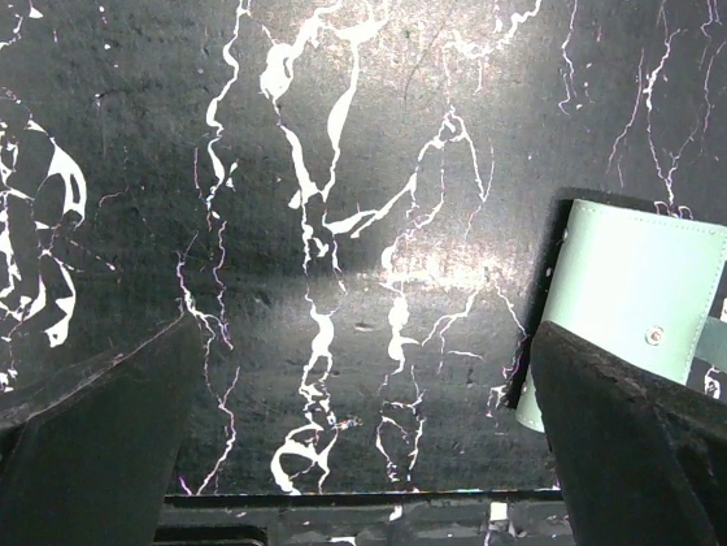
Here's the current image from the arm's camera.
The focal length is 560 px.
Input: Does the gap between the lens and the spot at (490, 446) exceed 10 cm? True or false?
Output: true
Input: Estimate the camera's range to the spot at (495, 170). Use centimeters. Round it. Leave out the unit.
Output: 24
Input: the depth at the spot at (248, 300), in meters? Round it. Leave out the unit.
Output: 0.23
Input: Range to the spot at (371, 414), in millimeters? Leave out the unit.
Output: 256
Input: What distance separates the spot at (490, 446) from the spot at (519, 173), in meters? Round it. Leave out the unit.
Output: 0.13
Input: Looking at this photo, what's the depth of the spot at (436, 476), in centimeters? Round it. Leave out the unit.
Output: 27
